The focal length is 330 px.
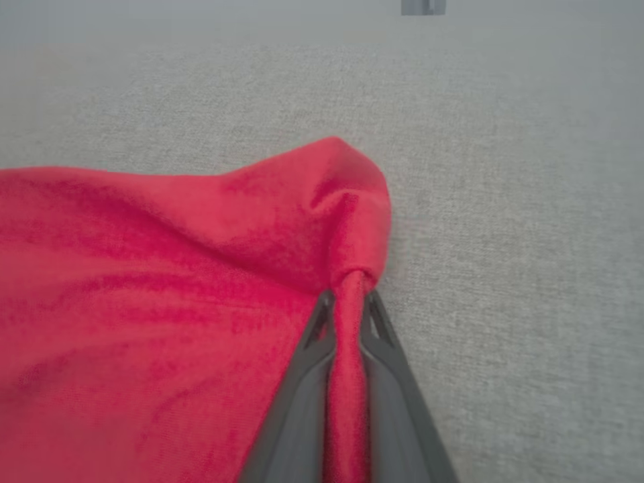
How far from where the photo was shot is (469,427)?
0.267ft

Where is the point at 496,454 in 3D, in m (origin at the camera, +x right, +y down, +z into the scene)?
(0.045, 0.055, 0.077)

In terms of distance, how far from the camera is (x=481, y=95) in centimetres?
17.5

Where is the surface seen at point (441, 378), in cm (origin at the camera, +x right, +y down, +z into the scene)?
(3.4, 3.9, 9.0)

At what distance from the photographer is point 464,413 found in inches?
3.29

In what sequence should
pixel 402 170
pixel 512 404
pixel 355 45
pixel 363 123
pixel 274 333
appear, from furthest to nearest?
pixel 355 45 → pixel 363 123 → pixel 402 170 → pixel 274 333 → pixel 512 404

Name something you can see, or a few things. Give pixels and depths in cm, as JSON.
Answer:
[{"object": "garment", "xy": [115, 302], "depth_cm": 11.6}]

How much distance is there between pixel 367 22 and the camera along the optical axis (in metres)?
0.273

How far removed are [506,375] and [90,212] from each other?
0.160 metres

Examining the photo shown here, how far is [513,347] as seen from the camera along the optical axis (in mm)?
91

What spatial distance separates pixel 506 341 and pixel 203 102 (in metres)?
0.207

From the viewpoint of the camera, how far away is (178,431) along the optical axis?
0.089 meters

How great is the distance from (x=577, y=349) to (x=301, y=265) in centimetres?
8.6

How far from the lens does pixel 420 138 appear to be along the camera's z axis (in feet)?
0.515

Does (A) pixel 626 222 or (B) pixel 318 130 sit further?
(B) pixel 318 130

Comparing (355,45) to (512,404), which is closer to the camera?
(512,404)

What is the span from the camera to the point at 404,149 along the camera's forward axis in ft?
0.503

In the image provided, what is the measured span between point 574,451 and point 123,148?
0.233 metres
